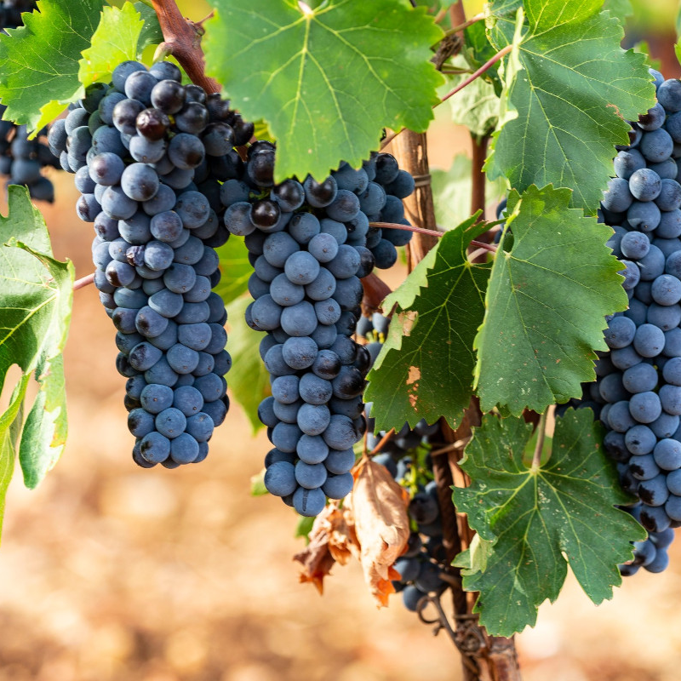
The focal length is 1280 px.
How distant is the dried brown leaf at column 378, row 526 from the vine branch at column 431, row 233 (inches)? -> 5.5 in
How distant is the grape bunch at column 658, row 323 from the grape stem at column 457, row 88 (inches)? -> 5.5 in
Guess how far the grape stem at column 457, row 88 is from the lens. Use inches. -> 22.6 in
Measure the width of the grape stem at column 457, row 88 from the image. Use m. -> 0.002 m
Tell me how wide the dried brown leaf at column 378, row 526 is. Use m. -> 0.027 m
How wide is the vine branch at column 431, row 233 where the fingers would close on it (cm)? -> 0.2 cm
